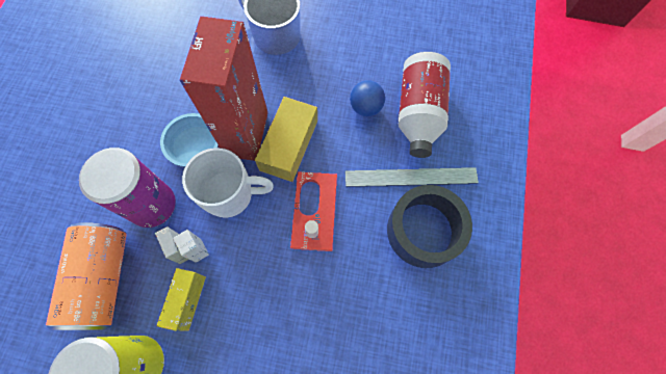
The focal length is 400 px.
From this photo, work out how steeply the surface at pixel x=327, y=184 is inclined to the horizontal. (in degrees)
0
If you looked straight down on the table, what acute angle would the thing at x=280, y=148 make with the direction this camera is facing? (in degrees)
17
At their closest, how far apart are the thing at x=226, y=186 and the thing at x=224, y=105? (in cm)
1.7
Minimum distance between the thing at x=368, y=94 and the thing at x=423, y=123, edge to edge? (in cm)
2.2
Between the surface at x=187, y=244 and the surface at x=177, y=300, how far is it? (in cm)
6.6
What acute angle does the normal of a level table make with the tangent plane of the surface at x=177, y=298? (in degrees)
90
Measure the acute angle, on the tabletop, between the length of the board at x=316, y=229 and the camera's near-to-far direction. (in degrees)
1
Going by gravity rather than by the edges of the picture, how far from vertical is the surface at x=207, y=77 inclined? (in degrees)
89
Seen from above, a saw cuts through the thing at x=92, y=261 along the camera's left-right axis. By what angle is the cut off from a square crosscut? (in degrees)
3
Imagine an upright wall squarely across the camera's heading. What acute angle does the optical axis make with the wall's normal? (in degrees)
71
